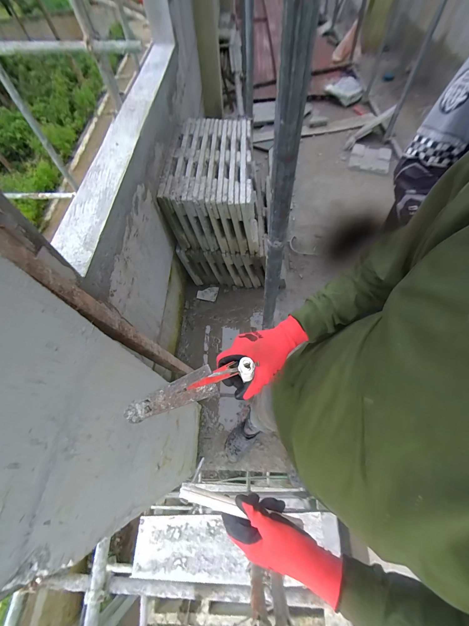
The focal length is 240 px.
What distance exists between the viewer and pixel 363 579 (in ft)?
1.02

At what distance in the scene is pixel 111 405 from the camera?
0.41m

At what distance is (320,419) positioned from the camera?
319 millimetres

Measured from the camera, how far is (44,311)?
0.28 m

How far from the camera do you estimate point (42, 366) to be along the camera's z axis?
0.27 meters

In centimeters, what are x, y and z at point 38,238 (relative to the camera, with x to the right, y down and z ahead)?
(-38.9, -14.8, 47.9)

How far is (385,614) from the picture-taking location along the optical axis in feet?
0.94

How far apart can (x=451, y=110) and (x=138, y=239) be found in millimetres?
939

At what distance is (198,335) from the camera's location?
61.81 inches

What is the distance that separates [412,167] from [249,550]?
845 mm

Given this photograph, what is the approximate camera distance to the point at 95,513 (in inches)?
15.04

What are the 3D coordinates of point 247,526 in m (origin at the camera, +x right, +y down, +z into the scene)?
(0.021, 0.345, 0.390)

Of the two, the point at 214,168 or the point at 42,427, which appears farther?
the point at 214,168

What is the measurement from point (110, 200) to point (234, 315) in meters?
1.02

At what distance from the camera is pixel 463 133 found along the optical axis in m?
0.49

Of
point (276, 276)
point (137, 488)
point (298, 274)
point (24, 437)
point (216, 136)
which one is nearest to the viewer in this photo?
point (24, 437)

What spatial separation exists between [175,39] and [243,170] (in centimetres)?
123.9

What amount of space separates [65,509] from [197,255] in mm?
1320

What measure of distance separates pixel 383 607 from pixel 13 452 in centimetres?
45.8

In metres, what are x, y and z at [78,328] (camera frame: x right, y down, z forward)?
(-0.217, 0.022, 0.336)

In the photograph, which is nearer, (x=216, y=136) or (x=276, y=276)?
(x=276, y=276)

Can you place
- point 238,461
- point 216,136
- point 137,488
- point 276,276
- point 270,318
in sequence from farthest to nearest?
point 216,136, point 238,461, point 270,318, point 276,276, point 137,488

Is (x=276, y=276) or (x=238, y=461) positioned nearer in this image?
(x=276, y=276)
